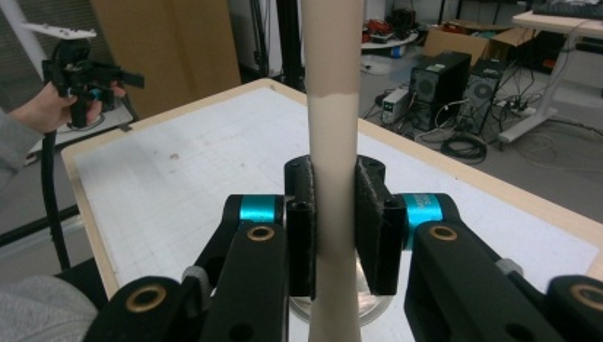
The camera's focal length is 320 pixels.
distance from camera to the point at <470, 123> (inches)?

69.5 in.

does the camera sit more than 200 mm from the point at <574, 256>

Yes.

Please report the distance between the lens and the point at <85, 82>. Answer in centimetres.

49.8 cm.

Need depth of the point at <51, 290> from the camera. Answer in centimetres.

47.0 cm.

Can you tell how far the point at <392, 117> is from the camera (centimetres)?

191.7 cm.

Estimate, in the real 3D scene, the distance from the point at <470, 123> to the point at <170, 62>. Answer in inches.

72.6 in.

